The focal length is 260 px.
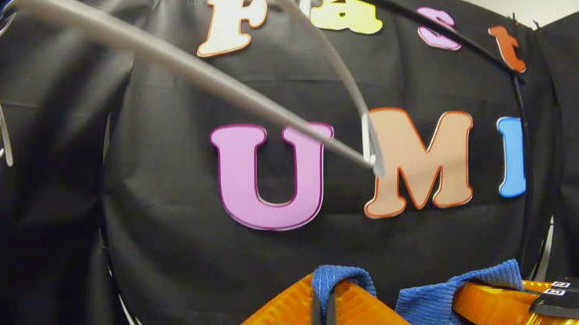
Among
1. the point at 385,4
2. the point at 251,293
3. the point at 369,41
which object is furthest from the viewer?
the point at 369,41

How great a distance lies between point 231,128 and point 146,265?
465 mm

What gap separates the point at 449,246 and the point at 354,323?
0.603 meters

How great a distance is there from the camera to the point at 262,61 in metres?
0.611

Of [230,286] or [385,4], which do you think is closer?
[385,4]

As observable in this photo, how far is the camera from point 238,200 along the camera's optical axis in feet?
1.847

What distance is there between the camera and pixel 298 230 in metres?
0.551

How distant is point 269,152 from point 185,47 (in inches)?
17.82

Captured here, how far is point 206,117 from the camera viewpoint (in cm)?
59.3

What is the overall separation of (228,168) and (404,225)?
17.58 inches

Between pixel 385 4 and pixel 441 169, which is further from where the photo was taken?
pixel 441 169

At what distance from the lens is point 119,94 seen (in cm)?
55.9

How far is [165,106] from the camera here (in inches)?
23.40

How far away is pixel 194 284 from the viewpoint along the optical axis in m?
0.526

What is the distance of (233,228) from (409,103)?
0.556m

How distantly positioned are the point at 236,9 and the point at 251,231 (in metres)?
0.734

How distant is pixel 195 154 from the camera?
57.8 cm

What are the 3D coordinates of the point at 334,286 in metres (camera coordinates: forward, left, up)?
(0.119, -0.022, -0.077)

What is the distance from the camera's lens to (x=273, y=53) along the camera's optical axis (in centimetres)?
61.2

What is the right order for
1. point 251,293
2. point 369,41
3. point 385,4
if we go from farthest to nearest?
point 369,41 > point 251,293 > point 385,4

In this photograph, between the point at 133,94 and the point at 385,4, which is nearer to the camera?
the point at 385,4

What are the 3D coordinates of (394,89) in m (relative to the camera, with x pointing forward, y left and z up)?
(0.578, -0.266, 0.213)

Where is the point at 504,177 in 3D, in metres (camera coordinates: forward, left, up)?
(0.517, -0.605, -0.055)
